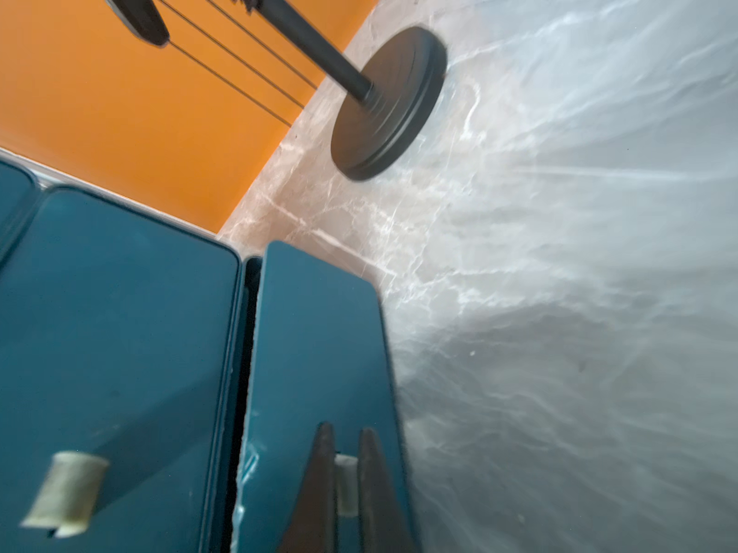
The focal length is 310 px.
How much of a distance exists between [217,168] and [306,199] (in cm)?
32.0

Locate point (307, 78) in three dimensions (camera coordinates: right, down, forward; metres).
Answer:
(-0.088, -0.263, 0.434)

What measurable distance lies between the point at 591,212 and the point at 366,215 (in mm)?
140

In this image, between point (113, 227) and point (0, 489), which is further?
point (113, 227)

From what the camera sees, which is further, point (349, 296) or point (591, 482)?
point (349, 296)

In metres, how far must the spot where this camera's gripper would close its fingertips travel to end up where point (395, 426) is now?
0.053

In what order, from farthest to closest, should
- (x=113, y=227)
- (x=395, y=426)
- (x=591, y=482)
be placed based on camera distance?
(x=395, y=426) → (x=113, y=227) → (x=591, y=482)

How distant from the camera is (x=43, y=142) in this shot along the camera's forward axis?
1.573 feet

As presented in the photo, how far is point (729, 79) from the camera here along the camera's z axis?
0.316 feet

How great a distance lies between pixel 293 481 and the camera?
4.07 inches

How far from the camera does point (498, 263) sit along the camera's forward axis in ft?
0.446

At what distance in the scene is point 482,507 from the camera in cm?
11.3

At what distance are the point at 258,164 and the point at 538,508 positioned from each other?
0.568 m

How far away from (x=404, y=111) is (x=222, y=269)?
146mm

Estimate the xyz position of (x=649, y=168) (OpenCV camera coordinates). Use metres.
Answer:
(0.093, -0.033, 0.105)

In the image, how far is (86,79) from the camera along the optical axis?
1.355ft

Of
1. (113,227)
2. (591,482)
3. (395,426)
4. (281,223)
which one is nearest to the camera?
(591,482)

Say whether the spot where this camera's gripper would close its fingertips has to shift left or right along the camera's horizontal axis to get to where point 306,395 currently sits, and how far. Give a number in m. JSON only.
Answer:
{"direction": "left", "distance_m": 0.023}

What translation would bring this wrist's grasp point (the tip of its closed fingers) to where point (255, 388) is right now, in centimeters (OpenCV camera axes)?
(-3.8, -1.2, 1.3)

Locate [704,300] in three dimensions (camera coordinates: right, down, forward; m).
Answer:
(0.091, 0.006, 0.087)

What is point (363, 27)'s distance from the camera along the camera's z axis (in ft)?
1.145

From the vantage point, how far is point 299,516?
65mm

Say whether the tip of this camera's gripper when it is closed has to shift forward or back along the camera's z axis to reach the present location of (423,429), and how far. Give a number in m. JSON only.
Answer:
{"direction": "forward", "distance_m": 0.043}

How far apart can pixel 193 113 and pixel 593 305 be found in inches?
21.73

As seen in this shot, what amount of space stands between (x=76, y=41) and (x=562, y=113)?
0.558 meters

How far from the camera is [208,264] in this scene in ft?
0.452
